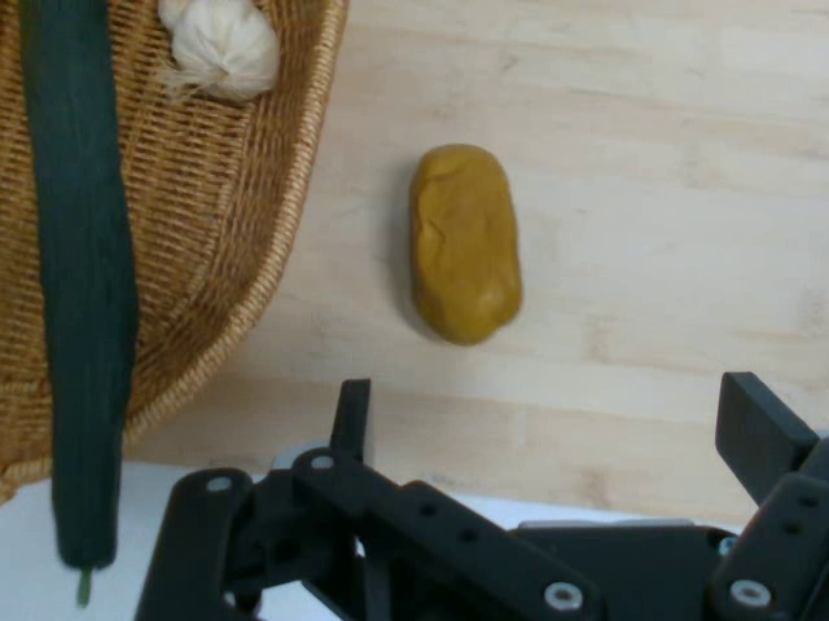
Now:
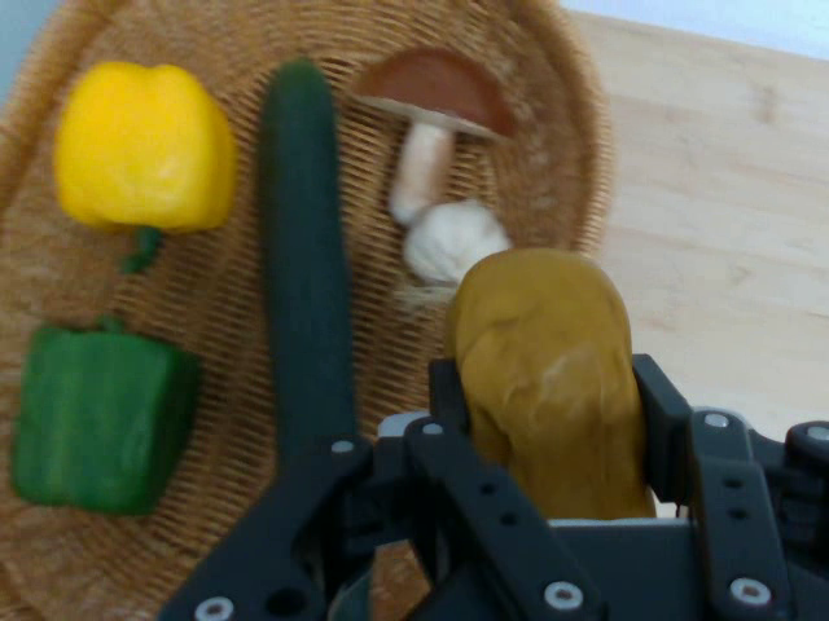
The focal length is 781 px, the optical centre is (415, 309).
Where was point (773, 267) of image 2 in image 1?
[541, 53]
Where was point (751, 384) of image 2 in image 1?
[528, 161]
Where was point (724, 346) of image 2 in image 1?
[501, 129]
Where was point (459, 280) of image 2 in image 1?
[224, 67]
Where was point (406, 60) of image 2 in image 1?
out of view
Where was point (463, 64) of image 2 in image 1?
out of view
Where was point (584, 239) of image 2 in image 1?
[331, 0]
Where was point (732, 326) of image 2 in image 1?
[507, 110]
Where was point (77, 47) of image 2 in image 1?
out of view
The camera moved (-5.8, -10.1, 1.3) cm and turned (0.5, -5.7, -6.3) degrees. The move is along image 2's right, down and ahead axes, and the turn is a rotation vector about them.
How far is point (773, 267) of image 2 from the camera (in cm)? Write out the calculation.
Match in image 1: (541, 53)
Lens distortion: small
Corrected for the turn = (541, 53) rotated by (-0.5, 5.7, 6.3) degrees = (649, 75)
Shift in y = 75 − 267 = -192 px
Pixels from centre = 75 − 309 = -234 px
Depth = (focal length × move down − pixels from centre × move ahead) / shift = (781 × (-10.1) − (-234) × 1.3) / (-192) = (-7888.1 − (-304.2)) / (-192) = -7583.9 / (-192) = 39.5 cm
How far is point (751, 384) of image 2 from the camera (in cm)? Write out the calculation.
Match in image 1: (528, 161)
Lens distortion: small
Corrected for the turn = (528, 161) rotated by (-0.5, 5.7, 6.3) degrees = (624, 183)
Shift in y = 183 − 384 = -201 px
Pixels from centre = 183 − 309 = -126 px
Depth = (focal length × move down − pixels from centre × move ahead) / shift = (781 × (-10.1) − (-126) × 1.3) / (-201) = (-7888.1 − (-163.8)) / (-201) = -7724.3 / (-201) = 38.4 cm
